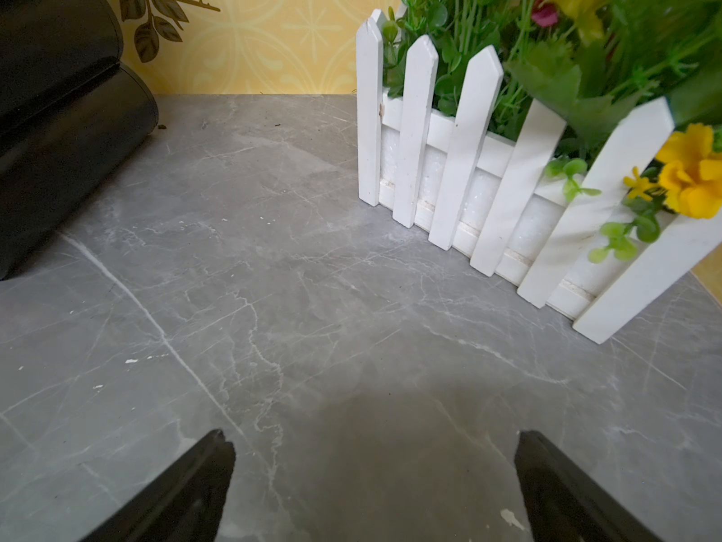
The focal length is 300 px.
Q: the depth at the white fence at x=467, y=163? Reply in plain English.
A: About 17.9 centimetres.
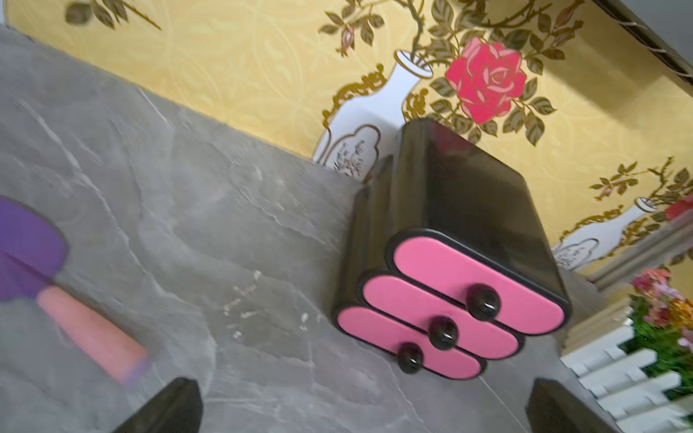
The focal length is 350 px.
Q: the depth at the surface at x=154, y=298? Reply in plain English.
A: About 33.9 centimetres.
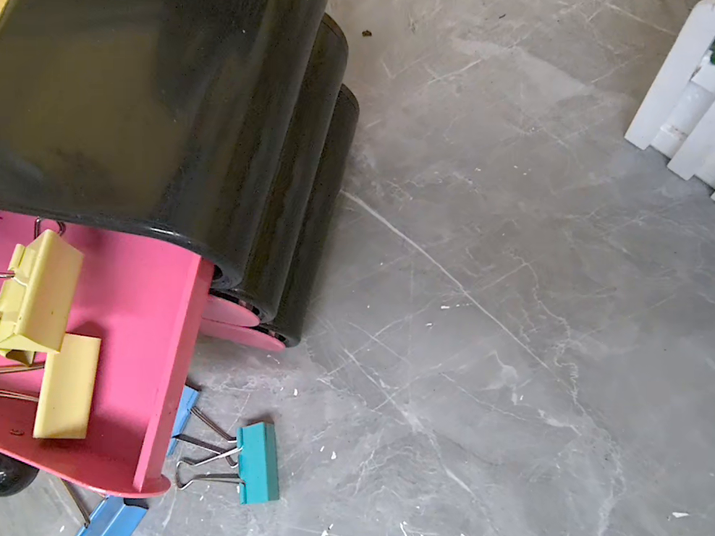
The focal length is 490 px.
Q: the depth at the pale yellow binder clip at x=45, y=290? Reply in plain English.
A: About 21.9 centimetres.
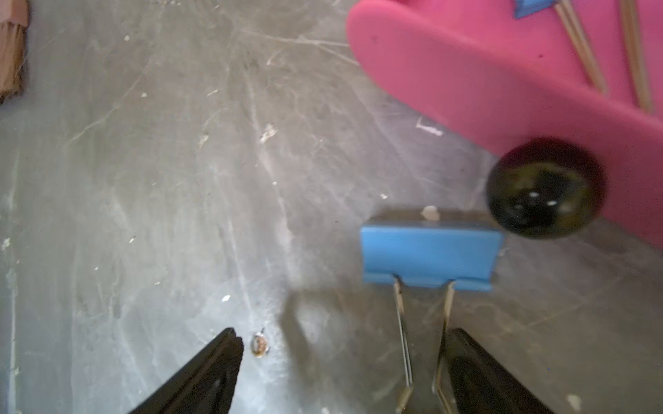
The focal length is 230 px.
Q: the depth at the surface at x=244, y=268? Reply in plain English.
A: About 12.4 centimetres.
